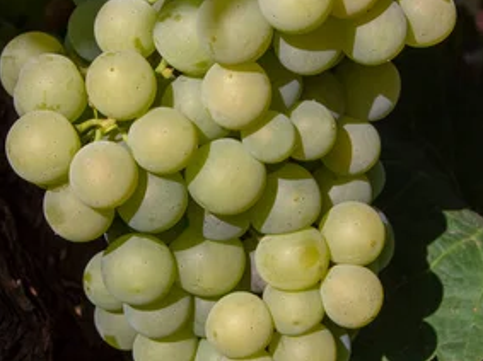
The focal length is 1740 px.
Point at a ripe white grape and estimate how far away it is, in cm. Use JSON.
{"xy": [41, 147], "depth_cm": 41.6}
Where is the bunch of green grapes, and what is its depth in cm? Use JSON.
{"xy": [221, 140], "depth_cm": 41.9}
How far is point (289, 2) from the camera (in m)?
0.397
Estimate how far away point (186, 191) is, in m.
0.424
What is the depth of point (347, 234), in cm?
43.0
